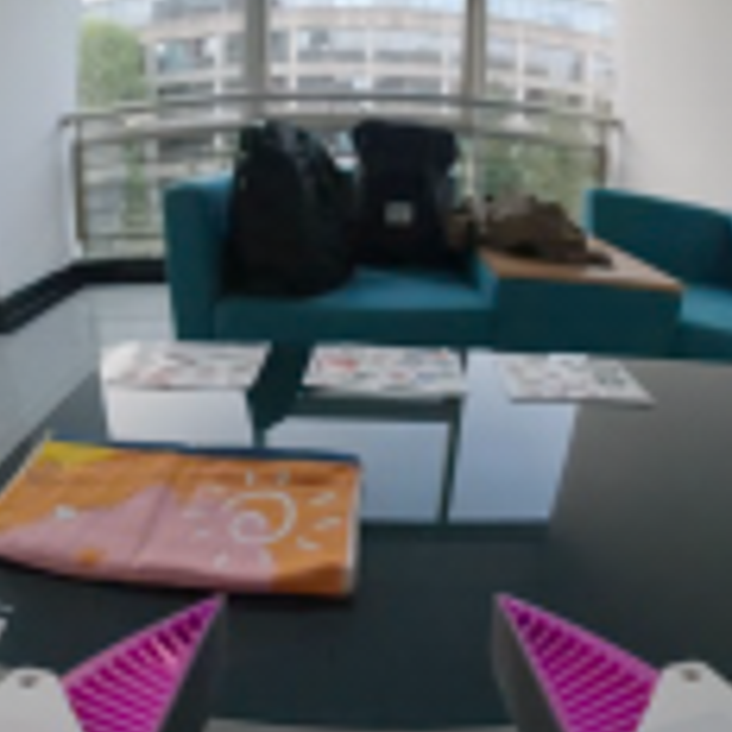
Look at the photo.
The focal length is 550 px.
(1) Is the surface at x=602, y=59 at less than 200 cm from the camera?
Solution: No
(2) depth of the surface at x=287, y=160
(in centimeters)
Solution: Roughly 99.9 cm
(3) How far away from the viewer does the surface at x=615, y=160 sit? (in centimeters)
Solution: Roughly 262.1 cm
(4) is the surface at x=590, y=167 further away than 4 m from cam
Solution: No
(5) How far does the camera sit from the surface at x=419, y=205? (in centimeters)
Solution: Roughly 137.4 cm
